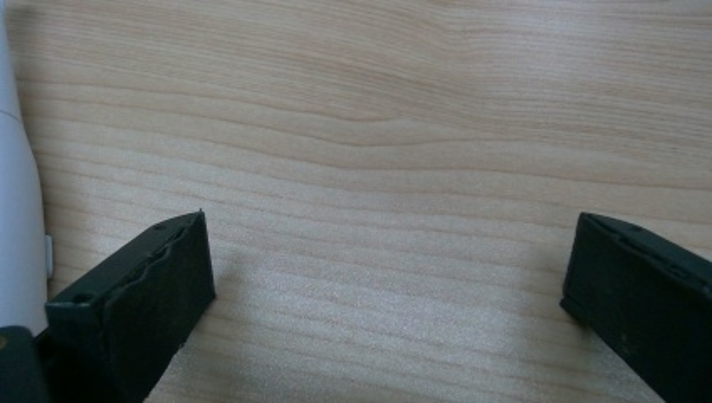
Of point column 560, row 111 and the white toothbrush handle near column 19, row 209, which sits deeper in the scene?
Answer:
point column 560, row 111
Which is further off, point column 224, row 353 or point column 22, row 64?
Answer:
point column 22, row 64
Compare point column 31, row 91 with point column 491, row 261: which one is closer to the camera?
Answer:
point column 491, row 261
